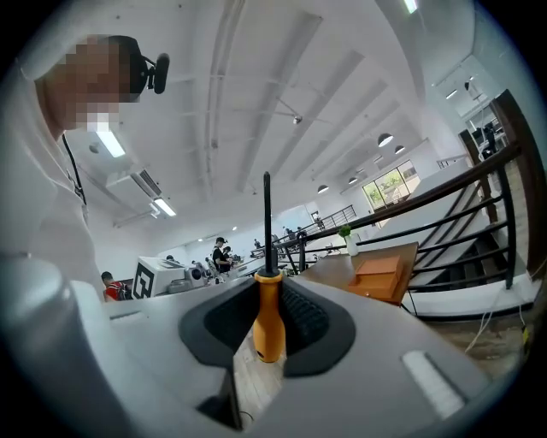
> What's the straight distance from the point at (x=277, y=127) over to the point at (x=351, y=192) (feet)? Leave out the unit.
19.5
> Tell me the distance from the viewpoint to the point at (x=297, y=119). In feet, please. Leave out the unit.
6.9
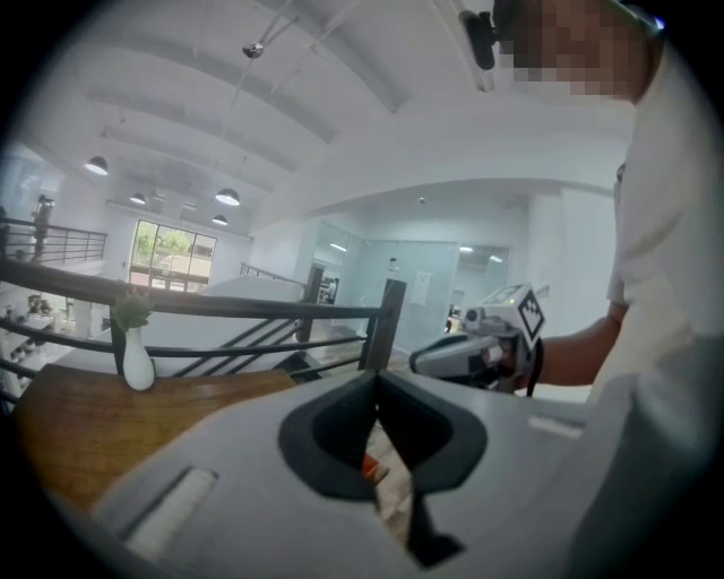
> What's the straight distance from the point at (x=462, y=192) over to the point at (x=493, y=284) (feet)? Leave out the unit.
7.6
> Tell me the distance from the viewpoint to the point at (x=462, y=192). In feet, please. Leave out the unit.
4.6
